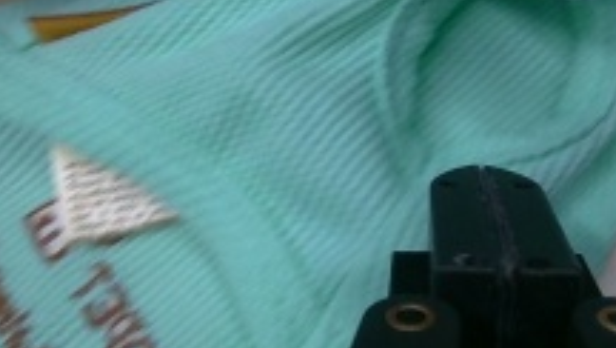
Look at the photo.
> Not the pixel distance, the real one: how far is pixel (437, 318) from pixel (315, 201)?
Measured in 3D, the distance from pixel (437, 318) to pixel (315, 201) is 4 cm.
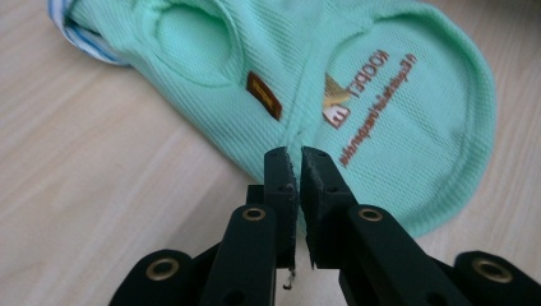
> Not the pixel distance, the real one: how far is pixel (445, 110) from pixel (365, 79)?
Measured in 3D, the distance from pixel (445, 110) to pixel (365, 79) is 5 cm.
